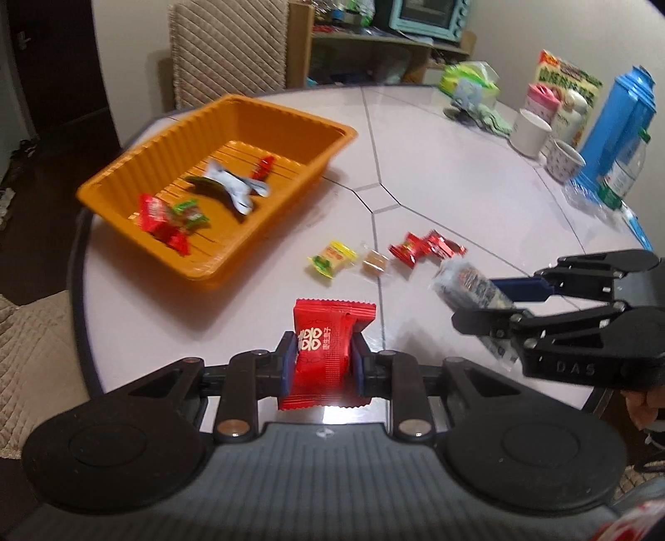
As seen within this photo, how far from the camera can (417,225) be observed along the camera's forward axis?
36.6 cm

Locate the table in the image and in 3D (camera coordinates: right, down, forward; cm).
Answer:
(449, 175), at (19.7, -13.9, 45.0)

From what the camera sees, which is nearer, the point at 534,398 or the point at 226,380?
the point at 534,398

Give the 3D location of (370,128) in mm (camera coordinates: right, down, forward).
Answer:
(81, -238, 511)

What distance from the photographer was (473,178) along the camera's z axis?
0.456 metres

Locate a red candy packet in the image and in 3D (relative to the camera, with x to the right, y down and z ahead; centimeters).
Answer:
(328, 354), at (0.2, 4.3, 14.3)

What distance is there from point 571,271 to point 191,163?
436 millimetres

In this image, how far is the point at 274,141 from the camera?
41.2cm

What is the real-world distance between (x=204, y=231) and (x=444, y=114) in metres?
0.588

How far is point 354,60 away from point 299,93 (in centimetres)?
104.3

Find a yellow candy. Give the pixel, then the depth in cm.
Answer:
(333,259), 30.1 cm

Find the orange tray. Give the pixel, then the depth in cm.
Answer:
[266, 217], 25.2 cm

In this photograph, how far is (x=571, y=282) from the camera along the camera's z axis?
0.531 feet

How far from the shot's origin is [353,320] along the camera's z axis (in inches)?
6.19

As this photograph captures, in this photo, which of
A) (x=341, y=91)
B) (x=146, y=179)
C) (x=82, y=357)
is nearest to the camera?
(x=82, y=357)

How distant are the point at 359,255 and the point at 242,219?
13.6 centimetres

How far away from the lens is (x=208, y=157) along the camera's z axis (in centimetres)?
40.3

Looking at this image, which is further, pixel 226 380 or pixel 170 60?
pixel 170 60

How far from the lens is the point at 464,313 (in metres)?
0.183

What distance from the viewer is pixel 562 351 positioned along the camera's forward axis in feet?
0.346

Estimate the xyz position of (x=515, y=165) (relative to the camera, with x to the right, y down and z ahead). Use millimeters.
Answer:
(385, -196, 518)
